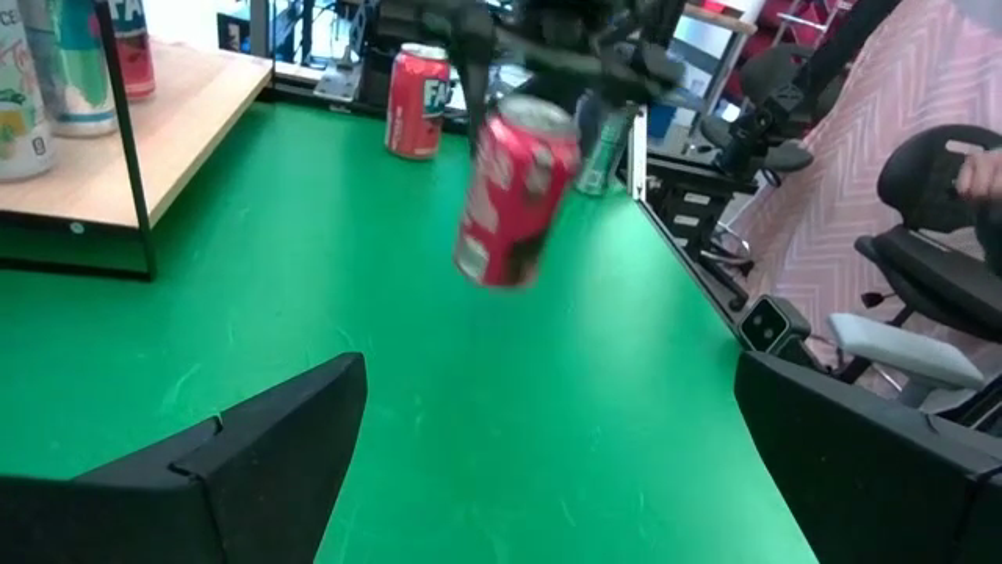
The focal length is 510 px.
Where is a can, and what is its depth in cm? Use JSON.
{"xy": [514, 191], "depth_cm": 32.9}
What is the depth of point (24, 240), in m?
0.339
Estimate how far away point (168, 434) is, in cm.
26.6
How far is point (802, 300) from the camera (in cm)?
194.3
